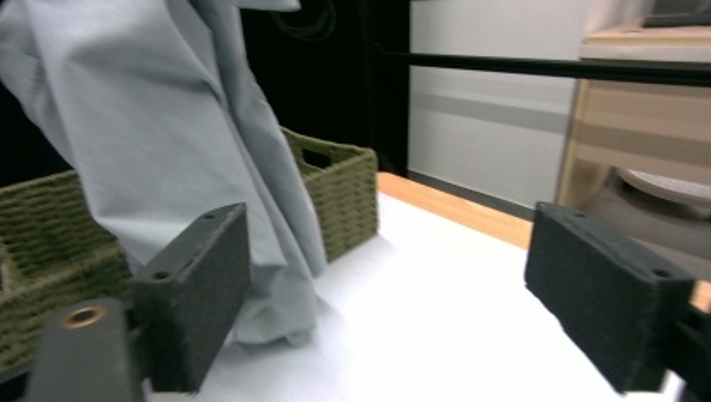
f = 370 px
**camera to the spot at pixel (646, 135) longer than camera to the cloth near (167, 124)? (yes/no)**
Yes

**Estimate the distance that separates the spot at pixel (540, 153) and the cloth near (167, 124). In m, please.**
As the crow flies, the spot at pixel (540, 153) to the cloth near (167, 124) is 1.48 m.

**What's the distance between the spot at pixel (259, 47) and the spot at pixel (545, 57)? In m, please.**
Measured point to point, the spot at pixel (259, 47) and the spot at pixel (545, 57) are 1.03 m apart.

**Estimate how far from the lens the spot at pixel (521, 214) is. In m, please.**
From where the picture was taken, the spot at pixel (521, 214) is about 1.54 m away.

**Now determine: the spot at pixel (545, 57) or the spot at pixel (424, 317), which is farther from the camera?**
Of the spot at pixel (545, 57) and the spot at pixel (424, 317), the one with the larger depth is the spot at pixel (545, 57).

